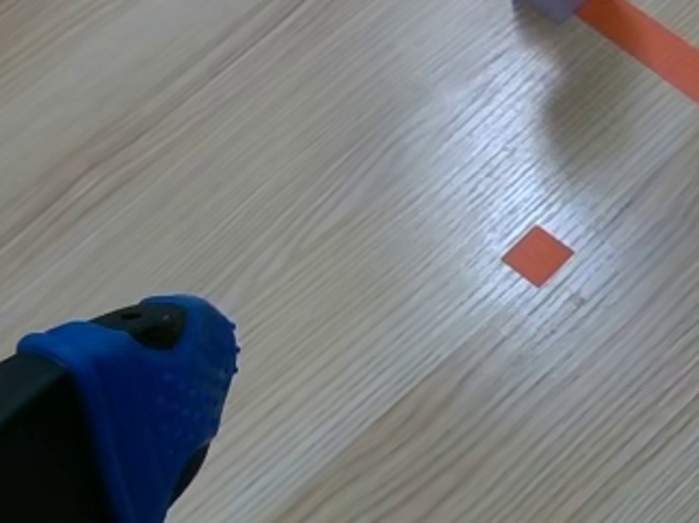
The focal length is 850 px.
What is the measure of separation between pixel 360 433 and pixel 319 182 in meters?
0.11

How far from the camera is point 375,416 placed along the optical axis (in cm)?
30.9

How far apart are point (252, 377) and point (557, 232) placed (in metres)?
0.13

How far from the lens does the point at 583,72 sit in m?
0.34

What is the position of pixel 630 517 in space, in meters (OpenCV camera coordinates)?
(0.092, 0.084, 0.266)

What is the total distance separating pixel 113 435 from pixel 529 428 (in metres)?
0.22

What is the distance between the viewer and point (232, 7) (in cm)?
41.6

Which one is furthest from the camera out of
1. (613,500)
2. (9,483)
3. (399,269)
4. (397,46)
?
(397,46)

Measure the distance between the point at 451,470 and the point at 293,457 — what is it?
58 mm

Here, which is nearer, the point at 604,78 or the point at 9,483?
the point at 9,483

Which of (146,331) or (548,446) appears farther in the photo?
(548,446)

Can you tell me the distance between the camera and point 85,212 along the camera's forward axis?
15.29 inches

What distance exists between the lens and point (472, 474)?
28.9 cm

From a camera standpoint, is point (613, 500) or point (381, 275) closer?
point (613, 500)

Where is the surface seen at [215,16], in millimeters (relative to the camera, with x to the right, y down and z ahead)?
(-61, -114, 417)

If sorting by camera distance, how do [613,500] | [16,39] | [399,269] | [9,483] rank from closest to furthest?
1. [9,483]
2. [613,500]
3. [399,269]
4. [16,39]

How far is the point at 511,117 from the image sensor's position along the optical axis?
1.132ft

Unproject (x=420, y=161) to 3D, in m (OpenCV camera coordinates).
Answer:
(0.030, -0.041, 0.349)

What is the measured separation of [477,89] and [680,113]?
8.4 centimetres

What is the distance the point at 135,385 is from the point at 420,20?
316 mm

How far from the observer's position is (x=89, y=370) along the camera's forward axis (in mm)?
87

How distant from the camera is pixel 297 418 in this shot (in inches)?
12.51

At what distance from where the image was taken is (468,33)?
0.37 meters
